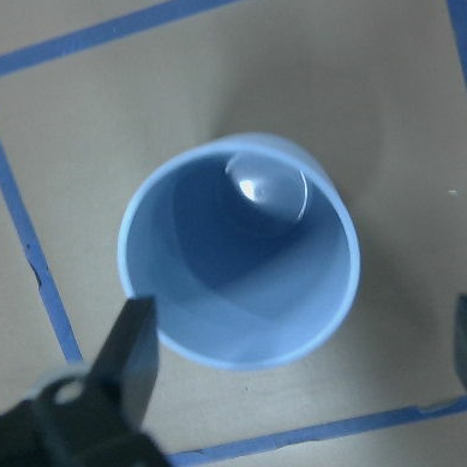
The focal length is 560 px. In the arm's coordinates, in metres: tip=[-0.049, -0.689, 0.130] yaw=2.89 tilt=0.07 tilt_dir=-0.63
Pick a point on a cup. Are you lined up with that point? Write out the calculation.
Cup: pixel (238, 235)
Spot straight below the gripper: (310, 212)
Offset right in the picture ≈ -0.036 m
Offset up in the picture ≈ -0.012 m
Picture right, in the arm's axes = (cos(yaw), sin(yaw)) = (cos(2.89), sin(2.89)) = (-0.969, 0.249)
Picture up, in the arm's axes = (-sin(yaw), cos(yaw)) = (-0.249, -0.969)
Move = offset right × picture right + offset up × picture up = -0.036 × (-0.969, 0.249) + (-0.012) × (-0.249, -0.969) = (0.038, 0.003) m
Goal = tip + move = (-0.049, -0.689) + (0.038, 0.003) = (-0.011, -0.686) m
Distance to move = √(0.038² + 0.003²) = 0.038 m
Lined up (within 0.02 m)? 0.038 ≥ 0.02, so no
